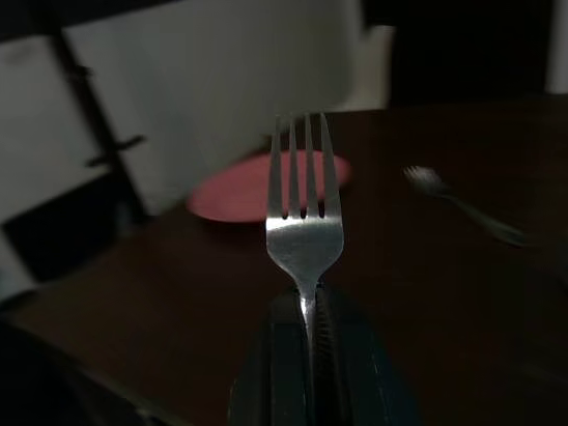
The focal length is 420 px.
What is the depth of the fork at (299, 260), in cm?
12.0
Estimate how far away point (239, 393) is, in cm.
7.4
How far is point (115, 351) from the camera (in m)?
0.362
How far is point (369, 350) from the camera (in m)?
0.077
